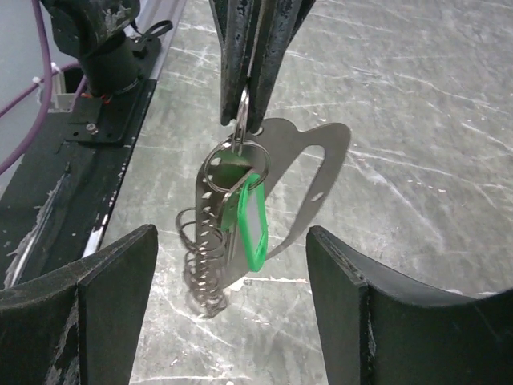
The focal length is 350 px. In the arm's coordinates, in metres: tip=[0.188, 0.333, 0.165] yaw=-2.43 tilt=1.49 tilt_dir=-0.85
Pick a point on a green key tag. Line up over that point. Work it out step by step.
Green key tag: pixel (252, 218)
Spot straight below the gripper: (231, 234)
Gap right in the image: about 0.009 m
Gap up in the image: about -0.003 m
Image right, in the arm's axes = (cos(yaw), sin(yaw)) = (cos(-2.43), sin(-2.43)) = (-0.757, -0.653)
Image up, in the arm's axes = (-sin(yaw), cos(yaw)) = (0.653, -0.757)
Move = gap right * image right + gap up * image up = 0.009 * (-0.757, -0.653) + (-0.003) * (0.653, -0.757) = (-0.009, -0.004) m
New position = tip + move = (0.188, 0.333) + (-0.009, -0.004) = (0.179, 0.329) m
Distance to move = sqrt((-0.009)^2 + (-0.004)^2) = 0.010 m
Lined up before the move (within 0.02 m)? 0.010 < 0.02, so yes
